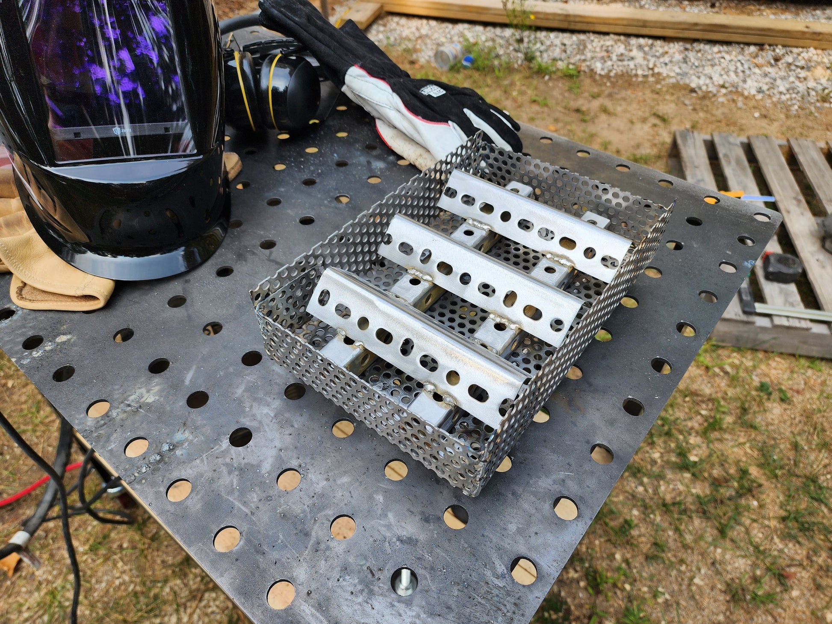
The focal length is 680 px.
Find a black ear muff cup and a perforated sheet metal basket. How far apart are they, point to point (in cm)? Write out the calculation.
Black ear muff cup: pixel (241, 91), depth ≈ 91.4 cm
Perforated sheet metal basket: pixel (531, 353), depth ≈ 69.7 cm
Offset across the image ≈ 49.1 cm
Depth offset = 91.4 - 69.7 = 21.7 cm
Distance = √(offset across the image² + depth offset²) = √(49.1² + 21.7²) = 53.7 cm
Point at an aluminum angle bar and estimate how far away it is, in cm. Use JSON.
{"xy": [417, 345], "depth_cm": 64.3}
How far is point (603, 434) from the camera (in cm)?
67.8
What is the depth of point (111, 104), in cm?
67.8
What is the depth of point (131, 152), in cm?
71.0
